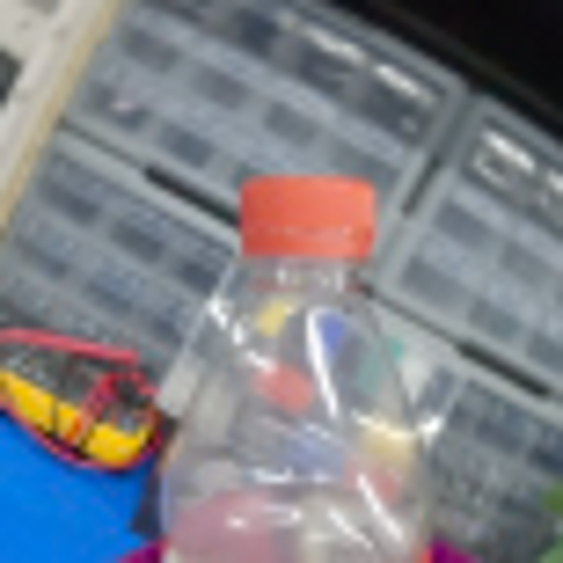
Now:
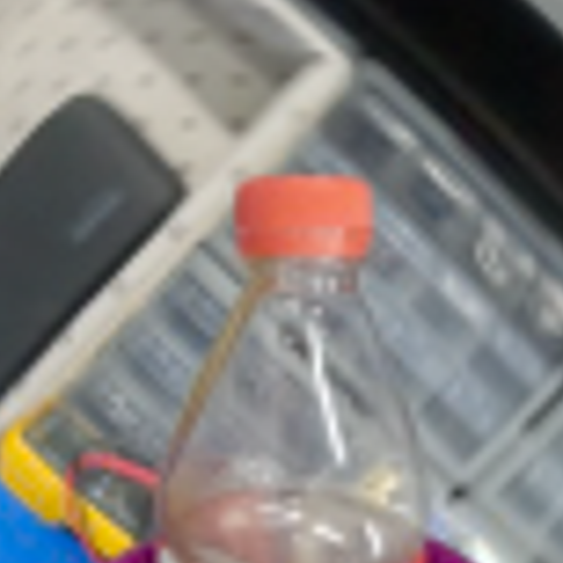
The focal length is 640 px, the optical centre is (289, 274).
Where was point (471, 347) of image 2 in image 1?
[328, 146]
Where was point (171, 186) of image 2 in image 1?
[10, 65]
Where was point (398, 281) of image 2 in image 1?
[243, 106]
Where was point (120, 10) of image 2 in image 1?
out of view
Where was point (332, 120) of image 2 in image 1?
out of view
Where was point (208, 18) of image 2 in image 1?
out of view
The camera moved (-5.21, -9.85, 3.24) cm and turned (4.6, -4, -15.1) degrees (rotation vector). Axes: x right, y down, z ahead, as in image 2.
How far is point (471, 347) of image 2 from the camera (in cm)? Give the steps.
Same point in image 1: (328, 146)
Lens distortion: too large to triangulate
Depth by eye: about 46.1 cm
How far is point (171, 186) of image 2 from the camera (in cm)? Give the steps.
Same point in image 1: (10, 65)
Lens distortion: too large to triangulate
Depth by eye: about 38.1 cm
